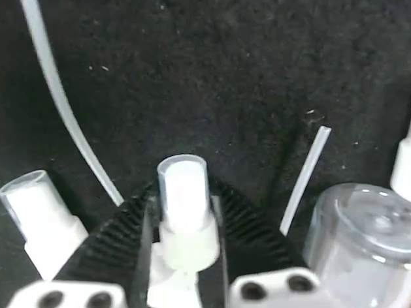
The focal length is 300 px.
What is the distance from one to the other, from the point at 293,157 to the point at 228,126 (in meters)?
0.028

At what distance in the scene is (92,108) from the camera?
10.8 centimetres

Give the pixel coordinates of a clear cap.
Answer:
[364, 233]

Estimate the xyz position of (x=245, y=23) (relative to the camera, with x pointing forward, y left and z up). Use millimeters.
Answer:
(93, -12, 40)

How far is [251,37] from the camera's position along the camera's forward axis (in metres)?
0.095

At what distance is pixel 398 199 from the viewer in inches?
4.58

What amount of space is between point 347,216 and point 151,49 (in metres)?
0.092

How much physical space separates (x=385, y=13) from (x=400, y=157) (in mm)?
51

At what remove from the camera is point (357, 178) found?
0.391 ft

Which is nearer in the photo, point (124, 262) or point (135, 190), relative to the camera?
point (124, 262)

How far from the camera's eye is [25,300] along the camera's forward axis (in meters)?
0.072

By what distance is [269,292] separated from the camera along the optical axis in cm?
7.7

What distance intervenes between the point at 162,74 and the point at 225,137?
0.032m

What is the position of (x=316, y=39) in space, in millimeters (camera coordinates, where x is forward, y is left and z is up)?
(95, -35, 36)

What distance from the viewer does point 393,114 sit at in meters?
0.106

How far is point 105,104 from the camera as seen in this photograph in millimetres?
107

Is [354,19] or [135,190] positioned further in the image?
[135,190]
